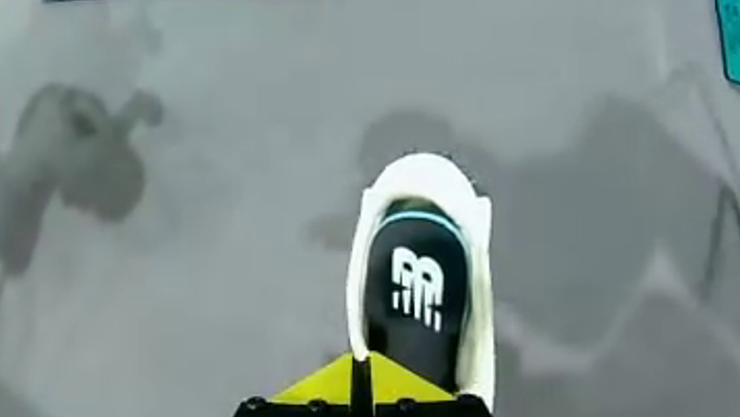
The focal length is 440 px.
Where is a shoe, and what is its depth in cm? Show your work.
Pixel: (419, 264)
Opposite edges: (347, 281), (490, 281)
Size in pixels = 490 - 347 = 143 px
Real size ≈ 8.0 cm
Distance from the camera = focal length · real size / size in pixels = 440 · 8.0 / 143 = 24.6 cm
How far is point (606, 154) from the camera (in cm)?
30.3
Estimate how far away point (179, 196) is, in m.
0.35
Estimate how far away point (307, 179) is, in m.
0.34
